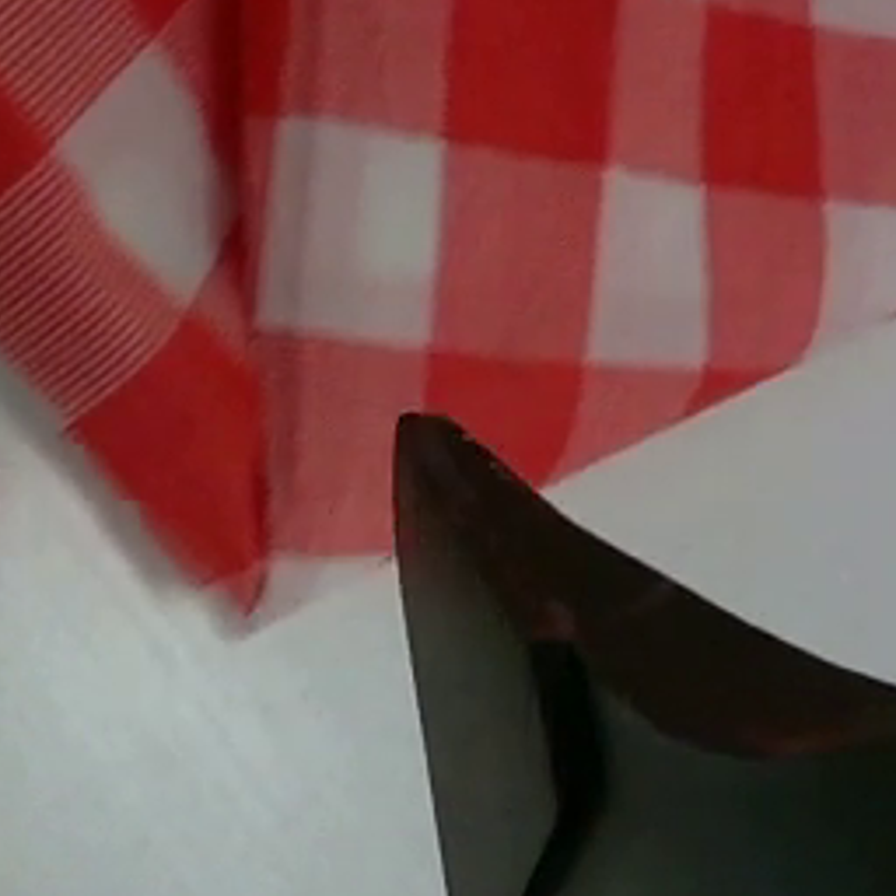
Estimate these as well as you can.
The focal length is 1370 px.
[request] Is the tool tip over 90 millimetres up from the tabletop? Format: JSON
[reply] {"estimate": false}
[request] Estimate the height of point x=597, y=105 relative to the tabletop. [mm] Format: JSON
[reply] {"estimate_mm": 32}
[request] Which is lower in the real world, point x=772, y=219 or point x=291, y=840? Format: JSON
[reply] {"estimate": "point x=291, y=840"}
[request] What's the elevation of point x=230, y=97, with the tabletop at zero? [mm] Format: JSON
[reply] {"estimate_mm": 19}
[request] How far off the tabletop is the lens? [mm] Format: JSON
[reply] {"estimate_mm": 205}
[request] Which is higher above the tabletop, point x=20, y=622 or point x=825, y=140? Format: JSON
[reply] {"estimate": "point x=825, y=140"}
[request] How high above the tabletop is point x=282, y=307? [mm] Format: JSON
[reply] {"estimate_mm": 27}
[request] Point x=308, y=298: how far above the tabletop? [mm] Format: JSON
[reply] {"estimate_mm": 28}
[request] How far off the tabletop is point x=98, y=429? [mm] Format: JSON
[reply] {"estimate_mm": 21}
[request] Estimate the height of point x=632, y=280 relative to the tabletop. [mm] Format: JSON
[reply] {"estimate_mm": 32}
